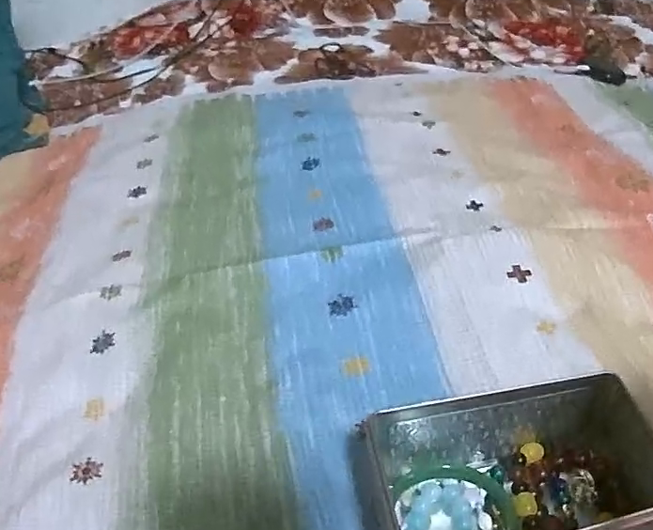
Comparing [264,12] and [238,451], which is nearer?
[238,451]

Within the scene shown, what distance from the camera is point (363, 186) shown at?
577 millimetres

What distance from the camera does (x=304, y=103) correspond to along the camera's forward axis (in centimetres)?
75.7

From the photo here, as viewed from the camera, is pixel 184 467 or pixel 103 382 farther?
pixel 103 382

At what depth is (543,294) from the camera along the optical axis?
42.9 centimetres

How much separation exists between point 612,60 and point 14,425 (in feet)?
3.258

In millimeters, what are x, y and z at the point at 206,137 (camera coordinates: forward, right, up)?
(695, -151, 160)

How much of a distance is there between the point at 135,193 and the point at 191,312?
0.226m

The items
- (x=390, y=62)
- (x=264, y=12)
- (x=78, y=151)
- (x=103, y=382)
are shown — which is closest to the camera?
(x=103, y=382)

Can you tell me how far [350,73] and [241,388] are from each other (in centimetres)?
60.1

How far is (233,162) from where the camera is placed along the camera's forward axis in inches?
25.20

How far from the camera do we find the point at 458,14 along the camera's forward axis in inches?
37.74

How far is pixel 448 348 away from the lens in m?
0.394

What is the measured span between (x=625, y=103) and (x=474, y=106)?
0.807 feet

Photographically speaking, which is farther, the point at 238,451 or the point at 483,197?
the point at 483,197

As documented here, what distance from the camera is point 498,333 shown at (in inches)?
15.79

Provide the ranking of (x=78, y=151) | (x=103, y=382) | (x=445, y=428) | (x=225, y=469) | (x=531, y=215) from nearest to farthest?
(x=445, y=428), (x=225, y=469), (x=103, y=382), (x=531, y=215), (x=78, y=151)

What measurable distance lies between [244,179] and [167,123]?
216 millimetres

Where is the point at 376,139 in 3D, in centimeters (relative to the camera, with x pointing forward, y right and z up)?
(65.7, 5.3, 14.5)

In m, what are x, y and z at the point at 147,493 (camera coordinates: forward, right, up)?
(0.315, -0.111, -0.129)

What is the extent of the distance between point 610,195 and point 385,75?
41.2cm

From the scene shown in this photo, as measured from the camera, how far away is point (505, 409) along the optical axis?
29.3cm

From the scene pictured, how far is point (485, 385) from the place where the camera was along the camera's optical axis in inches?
14.38
